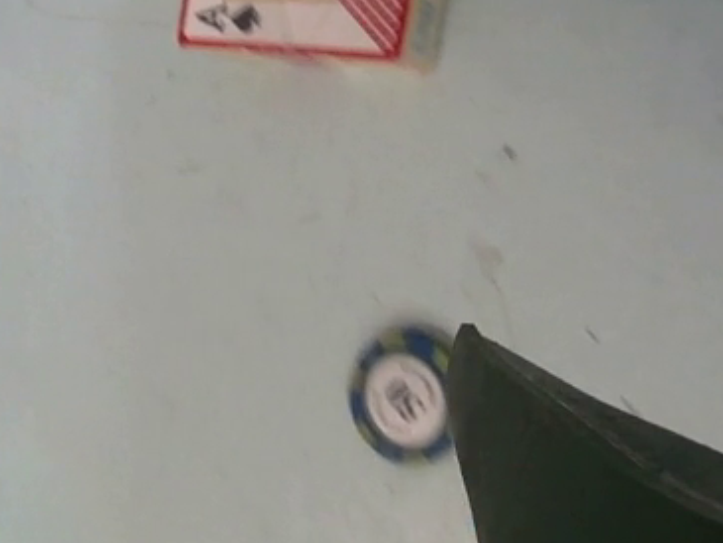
The surface at (248, 12) is at a depth of twenty-seven centimetres.
The range from the camera to the surface at (514, 6) is twenty-five centimetres.
In this photo, of the surface at (4, 397) and the surface at (240, 419), the more distant one is the surface at (4, 397).
The z-distance from the camera to the surface at (284, 149) is twenty-nine centimetres.
The surface at (385, 52) is at a depth of twenty-five centimetres.
